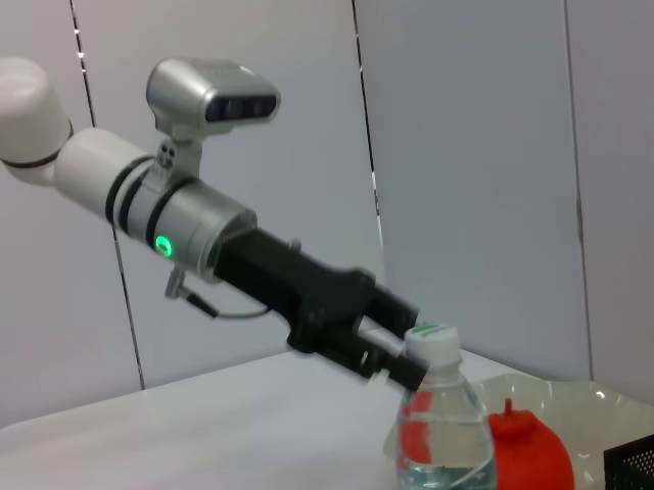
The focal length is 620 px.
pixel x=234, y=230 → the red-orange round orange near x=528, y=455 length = 28 centimetres
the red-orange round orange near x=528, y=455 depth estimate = 47 centimetres
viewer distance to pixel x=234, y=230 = 40 centimetres
